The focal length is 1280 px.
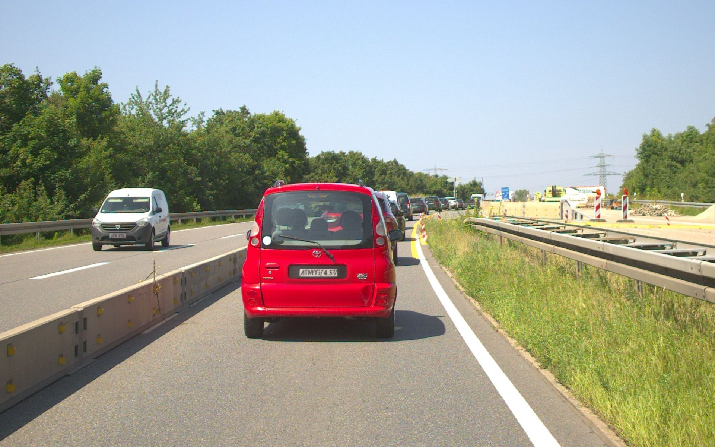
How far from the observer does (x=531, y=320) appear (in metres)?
13.1

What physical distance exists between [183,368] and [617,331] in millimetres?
3838

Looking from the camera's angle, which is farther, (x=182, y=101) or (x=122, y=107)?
(x=182, y=101)

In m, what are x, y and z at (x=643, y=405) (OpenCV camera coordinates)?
(1.77, 1.14, 7.83)

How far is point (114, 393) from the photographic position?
387 inches

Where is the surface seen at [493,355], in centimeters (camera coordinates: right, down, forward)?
(133, 130, 1228)

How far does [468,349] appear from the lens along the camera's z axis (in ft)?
42.1

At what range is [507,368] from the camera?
1132 centimetres

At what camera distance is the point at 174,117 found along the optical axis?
72.6 metres

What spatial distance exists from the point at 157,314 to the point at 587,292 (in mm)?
4890

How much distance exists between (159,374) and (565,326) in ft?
13.4

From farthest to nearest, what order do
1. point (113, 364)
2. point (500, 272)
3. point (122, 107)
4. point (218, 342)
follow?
point (122, 107) > point (500, 272) > point (218, 342) > point (113, 364)

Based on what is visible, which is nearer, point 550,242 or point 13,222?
point 550,242

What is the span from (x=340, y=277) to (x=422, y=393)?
131 inches

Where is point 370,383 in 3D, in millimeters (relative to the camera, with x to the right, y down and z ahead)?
(130, 1344, 10526)

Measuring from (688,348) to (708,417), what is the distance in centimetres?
310

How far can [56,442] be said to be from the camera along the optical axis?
25.9 feet

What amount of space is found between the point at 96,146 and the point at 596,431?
5002 centimetres

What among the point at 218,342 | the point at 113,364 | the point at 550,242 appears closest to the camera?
the point at 113,364

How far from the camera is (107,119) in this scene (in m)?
65.3

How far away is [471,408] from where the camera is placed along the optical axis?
9.23 metres

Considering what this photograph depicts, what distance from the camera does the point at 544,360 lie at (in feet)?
37.4

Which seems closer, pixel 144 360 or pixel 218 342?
pixel 144 360
